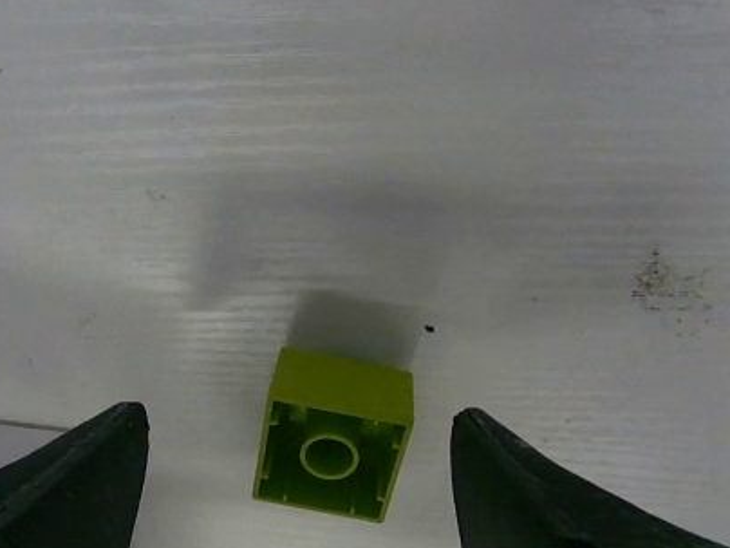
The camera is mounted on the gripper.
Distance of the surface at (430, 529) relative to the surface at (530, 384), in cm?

Around 5.4 cm

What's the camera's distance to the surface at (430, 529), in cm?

Around 19.1 cm

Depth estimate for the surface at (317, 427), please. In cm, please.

Around 15.1 cm

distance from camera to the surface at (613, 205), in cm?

Around 14.7 cm

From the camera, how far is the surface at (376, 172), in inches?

Around 5.8 in

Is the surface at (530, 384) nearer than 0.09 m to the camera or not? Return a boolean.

False

